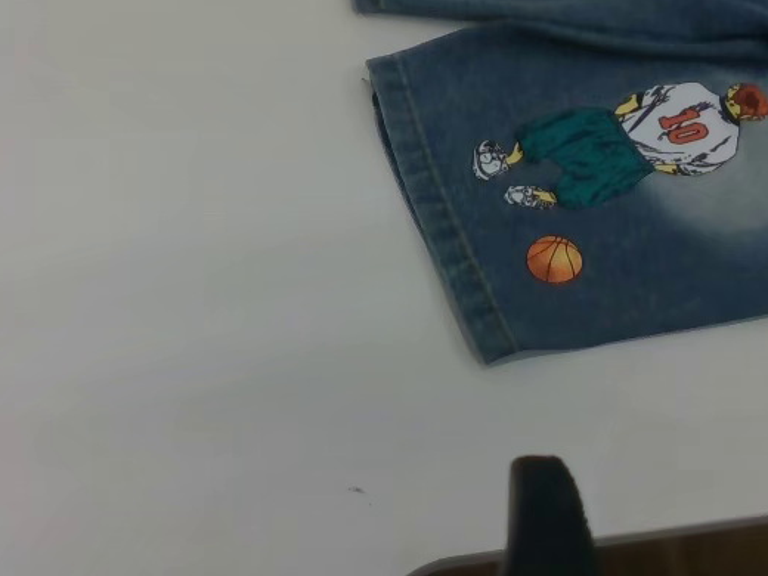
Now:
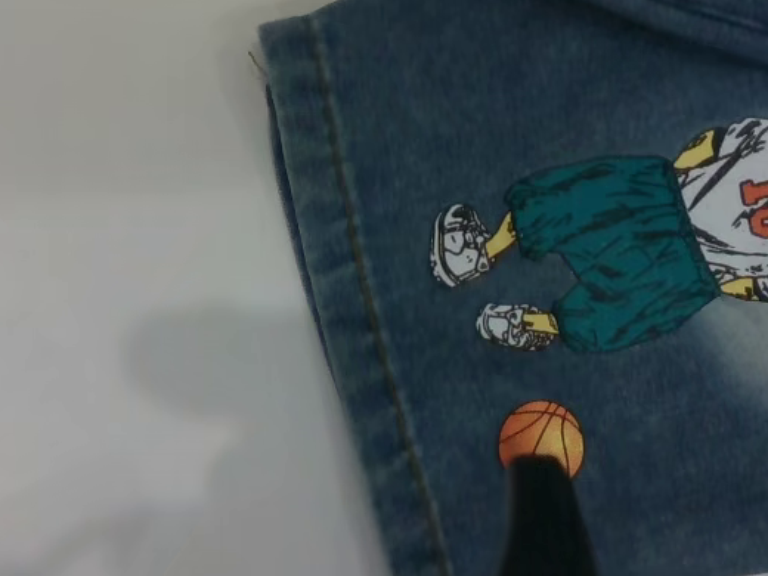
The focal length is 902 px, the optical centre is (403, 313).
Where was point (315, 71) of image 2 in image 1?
[397, 78]
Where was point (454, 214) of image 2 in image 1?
[484, 145]
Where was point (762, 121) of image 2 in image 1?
[665, 86]
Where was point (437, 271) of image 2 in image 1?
[477, 173]
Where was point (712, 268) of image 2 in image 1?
[647, 158]
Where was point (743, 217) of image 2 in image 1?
[664, 135]
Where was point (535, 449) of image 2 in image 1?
[550, 261]
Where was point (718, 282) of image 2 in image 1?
[652, 164]
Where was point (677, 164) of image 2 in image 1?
[616, 112]
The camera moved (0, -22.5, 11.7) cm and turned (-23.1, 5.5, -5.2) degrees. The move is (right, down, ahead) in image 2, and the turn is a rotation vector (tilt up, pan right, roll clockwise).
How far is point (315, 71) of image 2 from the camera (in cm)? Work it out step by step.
Match in image 1: (397, 78)
Lens distortion: small
With the camera's turn undone = (397, 78) rotated by (23.1, -5.5, 5.2) degrees = (343, -390)
Parallax in y = -390 - 71 = -461 px
Pixels from centre = -390 - 313 = -703 px
Depth = (focal length * move down - pixels from centre * move ahead) / parallax = (902 * (-22.5) - (-703) * 11.7) / (-461) = (-20295 - (-8225.1)) / (-461) = -12069.9 / (-461) = 26.2 cm
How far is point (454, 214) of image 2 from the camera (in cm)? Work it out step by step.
Match in image 1: (484, 145)
Lens distortion: small
With the camera's turn undone = (484, 145) rotated by (23.1, -5.5, 5.2) degrees = (439, -279)
Parallax in y = -279 - 214 = -493 px
Pixels from centre = -279 - 313 = -592 px
Depth = (focal length * move down - pixels from centre * move ahead) / parallax = (902 * (-22.5) - (-592) * 11.7) / (-493) = (-20295 - (-6926.4)) / (-493) = -13368.6 / (-493) = 27.1 cm
